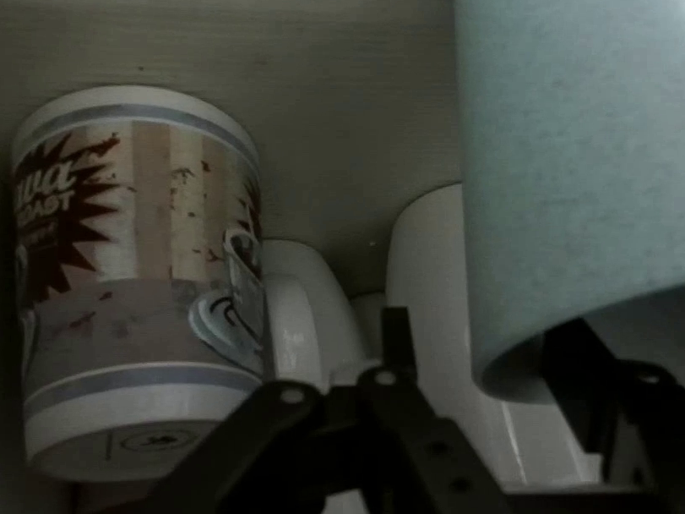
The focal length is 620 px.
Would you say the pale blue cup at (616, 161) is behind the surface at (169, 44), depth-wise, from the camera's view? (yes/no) no
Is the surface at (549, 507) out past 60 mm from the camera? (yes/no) yes
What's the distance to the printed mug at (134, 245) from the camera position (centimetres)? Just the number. 19.1
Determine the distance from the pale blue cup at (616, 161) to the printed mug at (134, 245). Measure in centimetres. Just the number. 13.8
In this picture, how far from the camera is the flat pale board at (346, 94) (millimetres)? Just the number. 238
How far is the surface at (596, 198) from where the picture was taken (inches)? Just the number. 4.5
